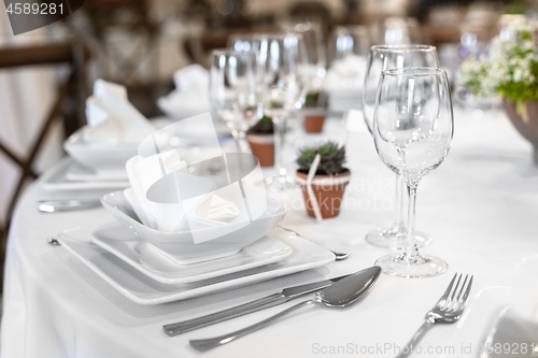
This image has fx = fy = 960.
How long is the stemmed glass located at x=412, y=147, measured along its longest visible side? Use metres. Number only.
0.207
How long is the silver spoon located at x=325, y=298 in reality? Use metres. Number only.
0.191
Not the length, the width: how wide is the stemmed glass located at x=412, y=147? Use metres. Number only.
0.072
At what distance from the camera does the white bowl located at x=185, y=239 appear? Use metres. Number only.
0.932
